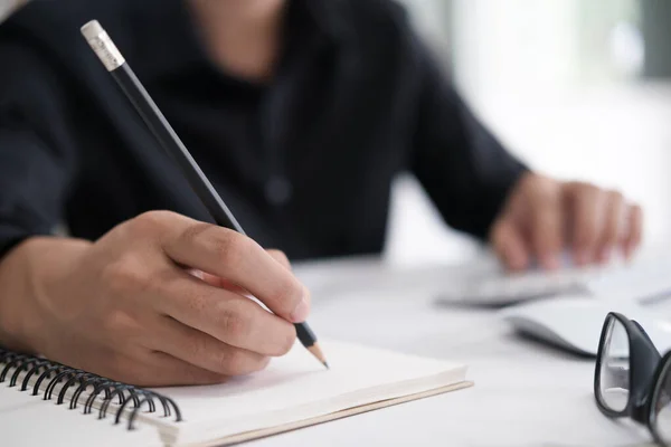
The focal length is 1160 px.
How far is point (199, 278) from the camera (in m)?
0.505
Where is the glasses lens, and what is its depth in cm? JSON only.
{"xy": [615, 368], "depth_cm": 47.6}
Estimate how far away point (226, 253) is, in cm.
48.7
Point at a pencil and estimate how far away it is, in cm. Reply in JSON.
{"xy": [172, 148], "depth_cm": 50.4}
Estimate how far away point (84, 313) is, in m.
0.526
